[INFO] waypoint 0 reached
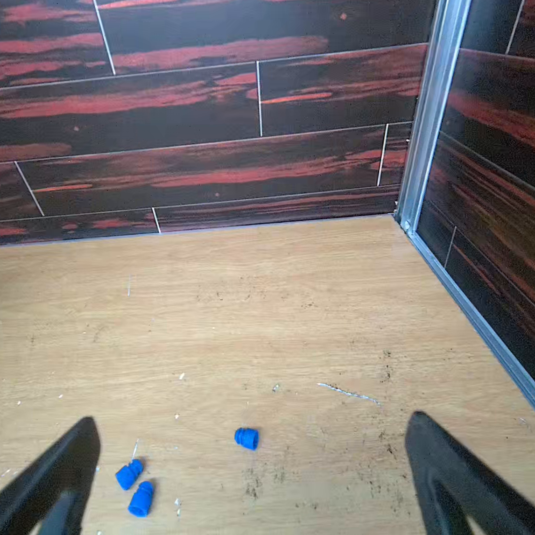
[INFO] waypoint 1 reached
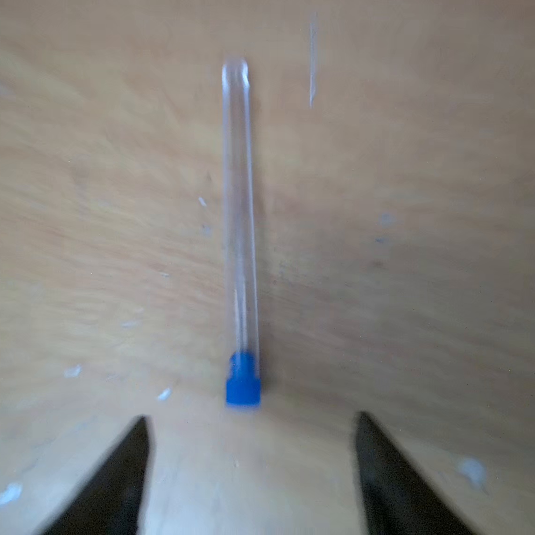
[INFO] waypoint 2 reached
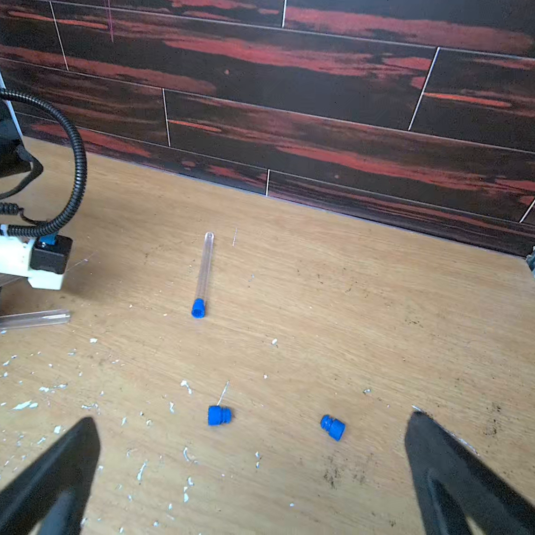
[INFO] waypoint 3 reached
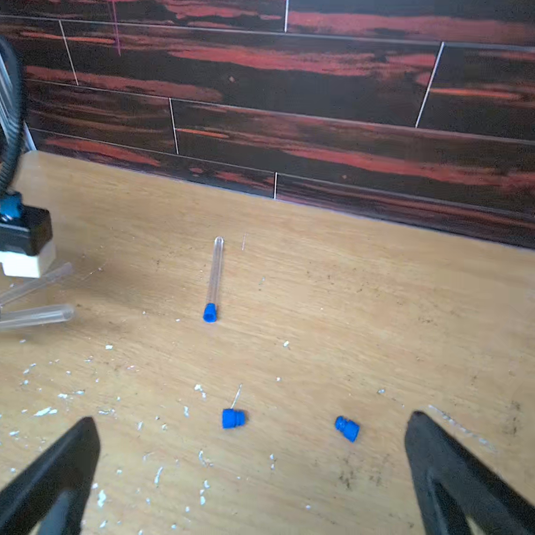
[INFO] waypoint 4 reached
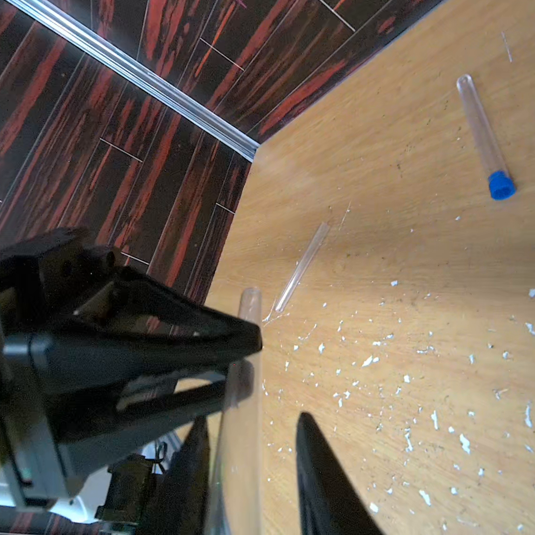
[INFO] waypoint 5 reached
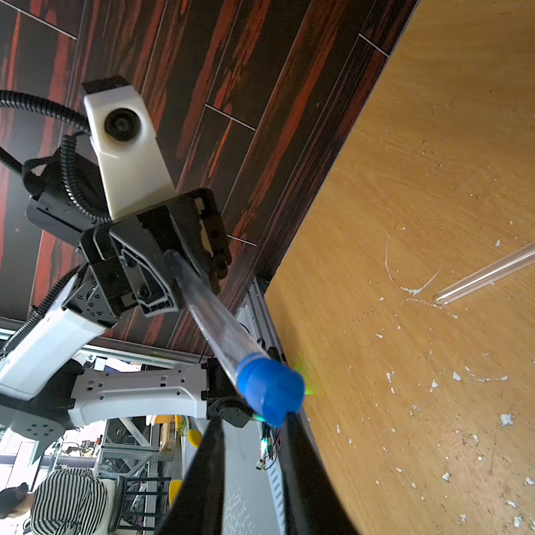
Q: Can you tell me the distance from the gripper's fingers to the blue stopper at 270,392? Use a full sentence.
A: Measured at the fingertips, my distance to the blue stopper at 270,392 is 0.013 m.
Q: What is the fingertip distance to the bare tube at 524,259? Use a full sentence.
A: The separation between the fingertips and the bare tube at 524,259 measures 0.322 m.
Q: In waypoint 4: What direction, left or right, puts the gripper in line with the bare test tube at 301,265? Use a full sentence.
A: Relative to the end effector, the bare test tube at 301,265 falls on the right.
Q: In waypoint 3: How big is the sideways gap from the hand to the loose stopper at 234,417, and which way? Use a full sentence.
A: Relative to the jaws, the side-to-side position of the loose stopper at 234,417 is 0.012 m to the left.
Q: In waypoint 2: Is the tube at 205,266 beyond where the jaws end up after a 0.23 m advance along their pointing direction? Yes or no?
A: Yes.
